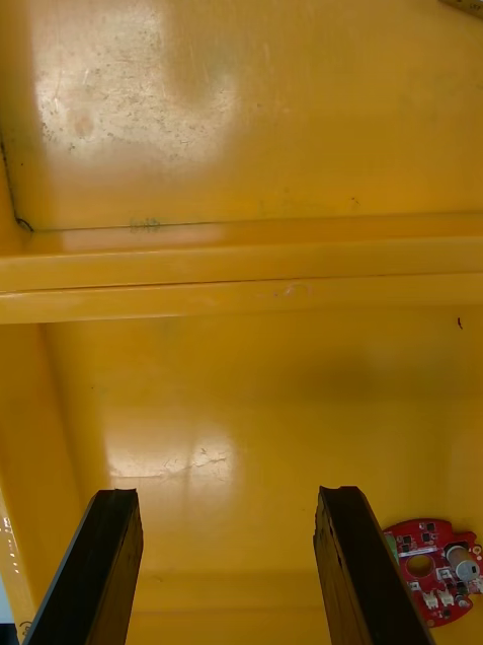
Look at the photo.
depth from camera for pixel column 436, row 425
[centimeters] 27.3
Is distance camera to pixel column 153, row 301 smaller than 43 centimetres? Yes.
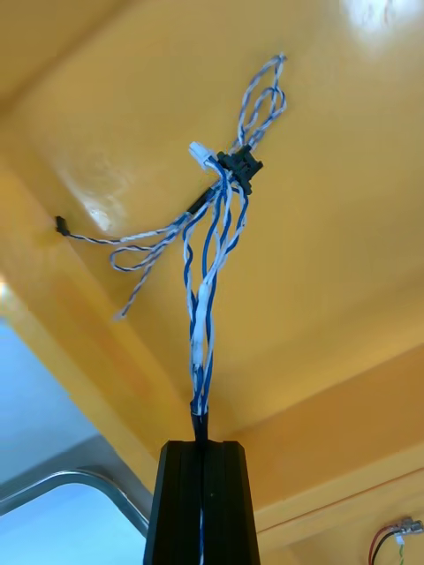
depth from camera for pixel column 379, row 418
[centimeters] 20.7
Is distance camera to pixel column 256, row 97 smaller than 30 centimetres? Yes.
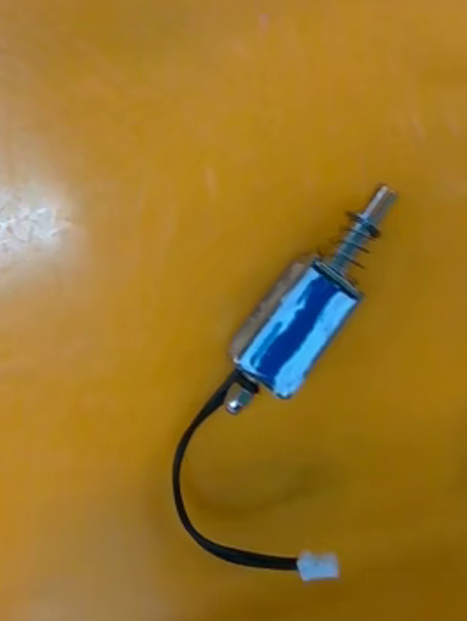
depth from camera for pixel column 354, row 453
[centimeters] 17.5
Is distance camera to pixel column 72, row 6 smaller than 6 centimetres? No.
